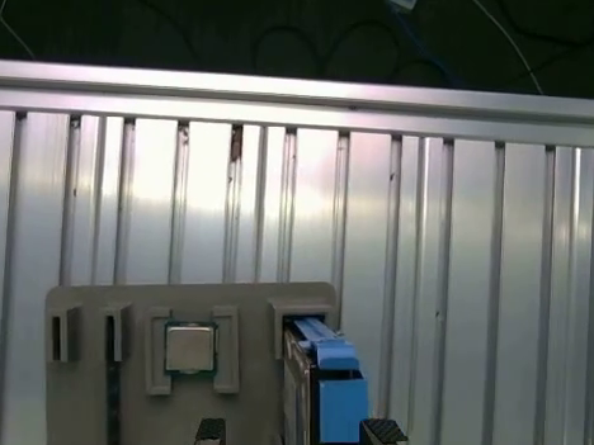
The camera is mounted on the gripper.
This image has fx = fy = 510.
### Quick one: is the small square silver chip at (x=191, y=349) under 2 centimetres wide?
no

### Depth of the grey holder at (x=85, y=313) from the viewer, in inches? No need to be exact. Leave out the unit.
14

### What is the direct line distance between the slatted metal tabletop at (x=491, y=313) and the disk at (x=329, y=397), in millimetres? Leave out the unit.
221

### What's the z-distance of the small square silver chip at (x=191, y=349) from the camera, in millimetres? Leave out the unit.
346

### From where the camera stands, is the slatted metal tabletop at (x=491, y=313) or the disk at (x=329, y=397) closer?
disk

